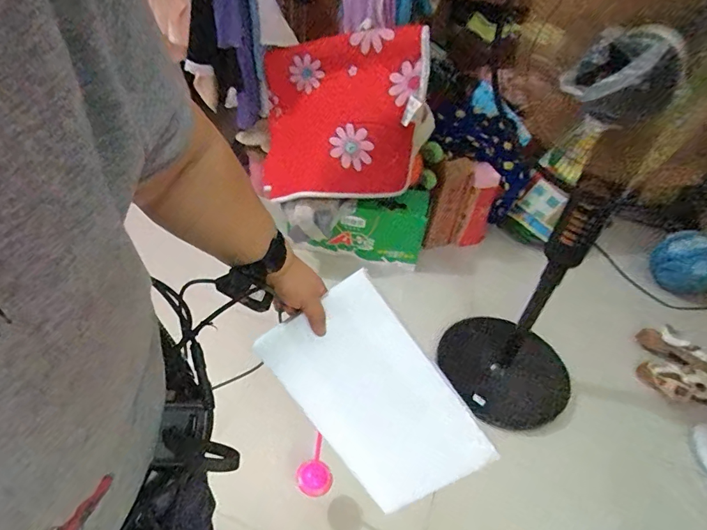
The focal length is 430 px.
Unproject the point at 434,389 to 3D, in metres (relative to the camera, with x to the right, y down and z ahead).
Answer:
(0.111, 0.173, 0.619)

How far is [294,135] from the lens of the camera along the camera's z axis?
164.0 cm

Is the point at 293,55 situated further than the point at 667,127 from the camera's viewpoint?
Yes

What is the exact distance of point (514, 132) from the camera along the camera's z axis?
165.1cm

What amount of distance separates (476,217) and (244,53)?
3.769 ft

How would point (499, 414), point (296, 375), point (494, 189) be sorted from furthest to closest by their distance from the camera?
point (494, 189) > point (499, 414) > point (296, 375)

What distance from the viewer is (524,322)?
4.956 feet

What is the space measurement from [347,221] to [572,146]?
2.778ft

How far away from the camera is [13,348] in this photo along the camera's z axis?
13.8 cm

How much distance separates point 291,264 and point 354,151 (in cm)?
98.4

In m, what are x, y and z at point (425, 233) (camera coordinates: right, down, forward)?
(0.279, -0.125, 1.753)

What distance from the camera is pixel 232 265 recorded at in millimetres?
516

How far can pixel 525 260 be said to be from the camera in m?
1.82

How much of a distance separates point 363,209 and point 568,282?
77.6cm

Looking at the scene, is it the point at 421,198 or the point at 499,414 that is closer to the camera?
the point at 499,414

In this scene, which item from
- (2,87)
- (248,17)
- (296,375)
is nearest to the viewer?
(2,87)

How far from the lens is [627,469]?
138.3 cm

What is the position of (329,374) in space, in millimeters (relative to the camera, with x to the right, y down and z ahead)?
(-36, 157, 623)

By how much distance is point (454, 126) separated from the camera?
1858 mm

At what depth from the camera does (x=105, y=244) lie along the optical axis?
161 millimetres

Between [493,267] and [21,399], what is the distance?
1772 millimetres

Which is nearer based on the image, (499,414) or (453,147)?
(499,414)

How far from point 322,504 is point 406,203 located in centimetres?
105.8
